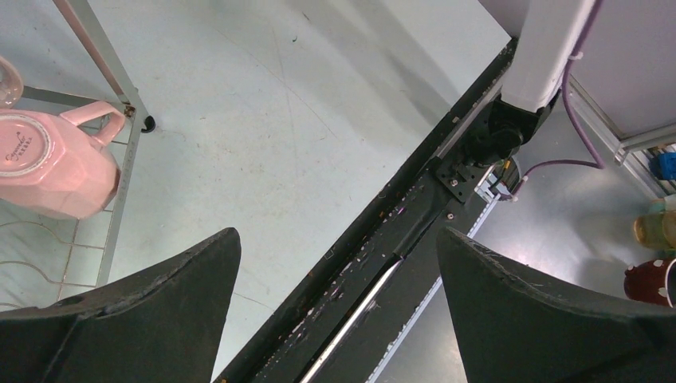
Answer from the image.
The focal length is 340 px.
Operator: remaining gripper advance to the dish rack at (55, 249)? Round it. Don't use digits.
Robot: Eleven centimetres.
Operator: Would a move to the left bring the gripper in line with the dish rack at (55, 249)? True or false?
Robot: True.
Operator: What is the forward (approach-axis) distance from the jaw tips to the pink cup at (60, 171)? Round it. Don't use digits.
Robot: Ten centimetres.
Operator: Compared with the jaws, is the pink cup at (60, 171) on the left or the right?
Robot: Left.
